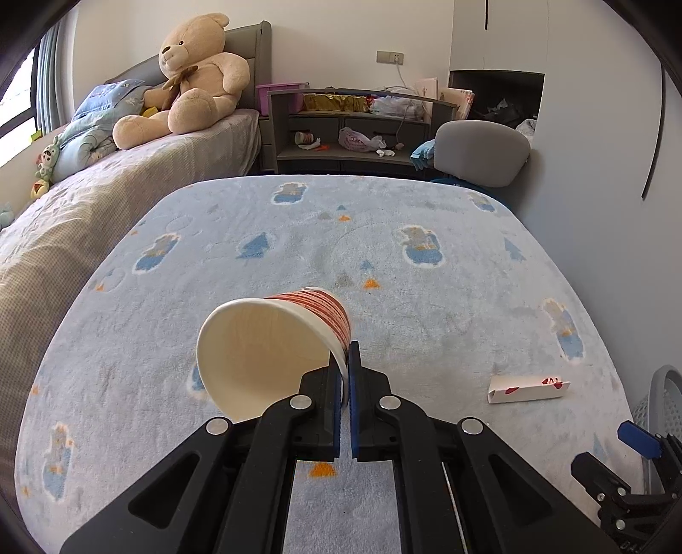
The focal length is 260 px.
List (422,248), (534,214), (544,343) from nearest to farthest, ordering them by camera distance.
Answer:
(544,343)
(422,248)
(534,214)

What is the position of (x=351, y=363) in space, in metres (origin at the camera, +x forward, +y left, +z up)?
(0.106, -0.004, -0.030)

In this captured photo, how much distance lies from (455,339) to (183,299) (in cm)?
26.0

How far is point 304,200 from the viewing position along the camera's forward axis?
0.383 metres

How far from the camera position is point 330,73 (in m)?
1.234

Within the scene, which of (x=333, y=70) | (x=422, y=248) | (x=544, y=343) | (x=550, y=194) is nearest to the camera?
(x=544, y=343)

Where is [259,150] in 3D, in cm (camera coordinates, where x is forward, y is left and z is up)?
(123.2, 45.0, 76.7)

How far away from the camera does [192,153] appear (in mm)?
663

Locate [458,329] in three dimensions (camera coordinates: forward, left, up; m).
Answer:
(0.217, -0.104, -0.034)

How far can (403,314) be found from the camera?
22.9cm

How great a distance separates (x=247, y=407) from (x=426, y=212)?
35.6 cm

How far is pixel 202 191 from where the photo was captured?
42.2cm

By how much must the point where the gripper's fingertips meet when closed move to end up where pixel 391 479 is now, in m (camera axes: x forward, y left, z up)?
(0.000, -0.031, -0.082)

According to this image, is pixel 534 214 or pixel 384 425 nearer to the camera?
pixel 384 425

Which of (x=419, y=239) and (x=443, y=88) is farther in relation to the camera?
(x=443, y=88)

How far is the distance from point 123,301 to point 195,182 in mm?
659

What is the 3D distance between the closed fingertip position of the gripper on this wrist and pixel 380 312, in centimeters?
10.6

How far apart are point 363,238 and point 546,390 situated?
0.844 feet

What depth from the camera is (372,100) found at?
121.8cm

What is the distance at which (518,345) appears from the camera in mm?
203

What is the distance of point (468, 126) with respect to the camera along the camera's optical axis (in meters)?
0.585

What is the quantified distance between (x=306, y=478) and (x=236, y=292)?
178 mm

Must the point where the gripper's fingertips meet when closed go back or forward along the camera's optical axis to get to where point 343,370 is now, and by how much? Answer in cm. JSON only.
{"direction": "back", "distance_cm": 2.6}

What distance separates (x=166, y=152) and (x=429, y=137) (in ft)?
4.135

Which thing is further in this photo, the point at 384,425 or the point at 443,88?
the point at 443,88

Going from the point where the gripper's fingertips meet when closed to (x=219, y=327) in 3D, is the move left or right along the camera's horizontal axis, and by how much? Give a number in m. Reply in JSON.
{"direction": "left", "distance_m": 0.060}

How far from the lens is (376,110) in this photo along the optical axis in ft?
4.016
